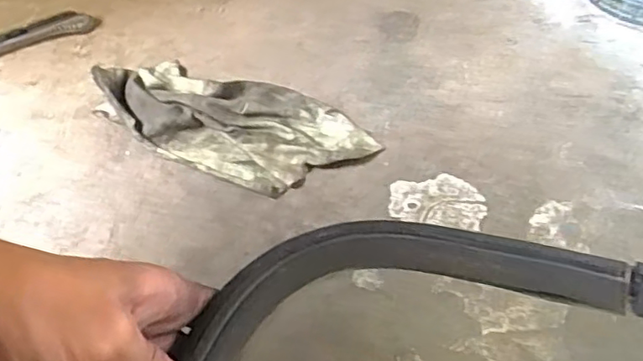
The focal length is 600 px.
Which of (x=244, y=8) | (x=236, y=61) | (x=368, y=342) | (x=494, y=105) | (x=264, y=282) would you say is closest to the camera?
(x=264, y=282)

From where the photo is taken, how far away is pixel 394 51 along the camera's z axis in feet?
2.117

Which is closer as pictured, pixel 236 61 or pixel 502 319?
pixel 502 319

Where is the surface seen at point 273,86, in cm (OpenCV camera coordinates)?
(-4.9, -9.4, 60.3)

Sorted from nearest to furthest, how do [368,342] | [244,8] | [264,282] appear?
[264,282], [368,342], [244,8]

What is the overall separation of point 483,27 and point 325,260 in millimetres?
466

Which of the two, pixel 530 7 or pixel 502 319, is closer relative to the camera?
pixel 502 319

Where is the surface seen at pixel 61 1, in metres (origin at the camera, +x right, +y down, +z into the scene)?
(-0.322, -0.222, 0.743)

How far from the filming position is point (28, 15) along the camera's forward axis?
0.723m

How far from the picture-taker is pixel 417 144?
0.558m

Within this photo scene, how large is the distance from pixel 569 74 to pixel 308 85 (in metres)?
0.261

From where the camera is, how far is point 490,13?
2.187ft

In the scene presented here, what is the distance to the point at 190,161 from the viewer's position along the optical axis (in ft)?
1.812

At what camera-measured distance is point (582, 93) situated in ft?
1.912

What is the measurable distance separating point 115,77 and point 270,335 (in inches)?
11.71

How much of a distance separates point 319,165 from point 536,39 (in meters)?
0.284

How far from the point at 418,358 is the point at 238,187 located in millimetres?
213

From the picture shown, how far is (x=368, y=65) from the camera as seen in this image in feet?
2.074

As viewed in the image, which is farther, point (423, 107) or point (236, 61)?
point (236, 61)

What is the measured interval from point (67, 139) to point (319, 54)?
0.896ft

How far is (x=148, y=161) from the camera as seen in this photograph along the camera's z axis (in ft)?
1.833

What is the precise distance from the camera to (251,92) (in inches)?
23.55

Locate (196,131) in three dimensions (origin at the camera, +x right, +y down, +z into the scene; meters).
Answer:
(-0.119, -0.047, 0.570)
